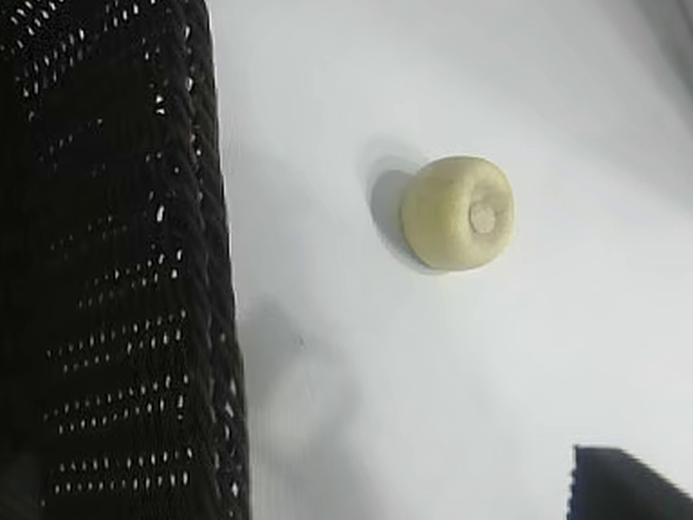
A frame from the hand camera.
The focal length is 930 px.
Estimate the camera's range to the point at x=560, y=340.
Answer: 23.8 in
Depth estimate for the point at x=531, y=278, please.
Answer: 23.9 in
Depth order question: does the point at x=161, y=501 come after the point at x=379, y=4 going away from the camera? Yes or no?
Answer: No
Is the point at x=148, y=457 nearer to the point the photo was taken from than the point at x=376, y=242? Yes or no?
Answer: Yes
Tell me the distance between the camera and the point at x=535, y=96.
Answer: 26.5 in
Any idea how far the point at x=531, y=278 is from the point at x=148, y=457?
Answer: 13.6 in
